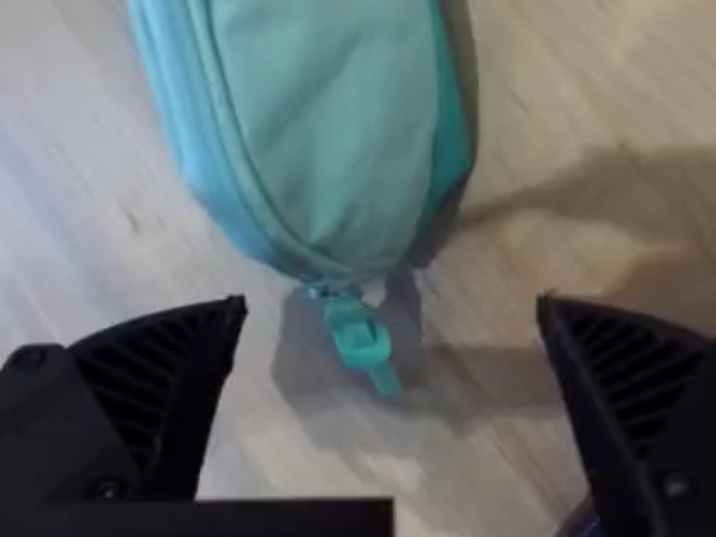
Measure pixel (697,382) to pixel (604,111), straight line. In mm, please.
About 101 mm
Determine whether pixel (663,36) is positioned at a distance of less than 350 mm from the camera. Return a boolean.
True
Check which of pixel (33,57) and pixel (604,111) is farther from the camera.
Pixel (33,57)
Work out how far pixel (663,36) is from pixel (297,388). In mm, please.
About 176 mm
